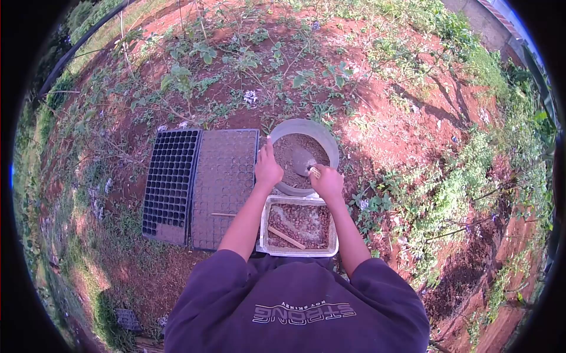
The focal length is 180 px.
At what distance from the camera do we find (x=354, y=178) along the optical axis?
5.104 feet

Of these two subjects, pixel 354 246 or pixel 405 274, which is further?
pixel 405 274

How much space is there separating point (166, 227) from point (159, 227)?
0.04 metres

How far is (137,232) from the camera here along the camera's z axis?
4.310 feet

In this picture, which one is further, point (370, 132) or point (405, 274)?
point (370, 132)

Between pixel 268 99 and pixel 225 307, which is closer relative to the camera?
pixel 225 307

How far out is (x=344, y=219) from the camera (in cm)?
44.0

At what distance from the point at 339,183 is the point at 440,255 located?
5.982 feet

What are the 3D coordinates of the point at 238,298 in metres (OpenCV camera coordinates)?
(-0.080, 0.191, 0.229)

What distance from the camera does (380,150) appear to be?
165.8 centimetres

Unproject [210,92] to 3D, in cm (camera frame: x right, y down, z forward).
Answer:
(-90.6, -97.3, 174.7)

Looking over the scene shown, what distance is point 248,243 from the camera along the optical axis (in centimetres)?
38.4

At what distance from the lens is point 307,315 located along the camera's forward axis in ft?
0.69

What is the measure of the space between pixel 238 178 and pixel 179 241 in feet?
1.25

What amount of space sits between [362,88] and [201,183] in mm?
1928

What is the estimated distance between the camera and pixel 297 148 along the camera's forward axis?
0.69m

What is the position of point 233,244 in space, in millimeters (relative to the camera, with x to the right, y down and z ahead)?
(-121, 143, 356)

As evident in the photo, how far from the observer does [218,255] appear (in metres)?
0.33

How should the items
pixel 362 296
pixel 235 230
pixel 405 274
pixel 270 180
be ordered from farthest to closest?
pixel 405 274 → pixel 270 180 → pixel 235 230 → pixel 362 296

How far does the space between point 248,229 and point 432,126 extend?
2646 millimetres

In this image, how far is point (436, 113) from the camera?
191.5cm

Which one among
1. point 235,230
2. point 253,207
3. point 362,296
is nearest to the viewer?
point 362,296

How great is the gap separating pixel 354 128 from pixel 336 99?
13.72 inches
